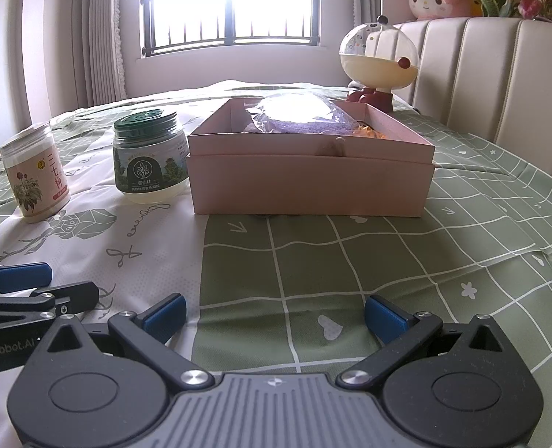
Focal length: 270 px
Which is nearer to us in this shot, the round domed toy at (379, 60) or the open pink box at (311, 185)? open pink box
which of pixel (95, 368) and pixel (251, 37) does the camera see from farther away pixel (251, 37)
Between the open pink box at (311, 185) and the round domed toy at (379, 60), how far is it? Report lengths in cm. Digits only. 56.7
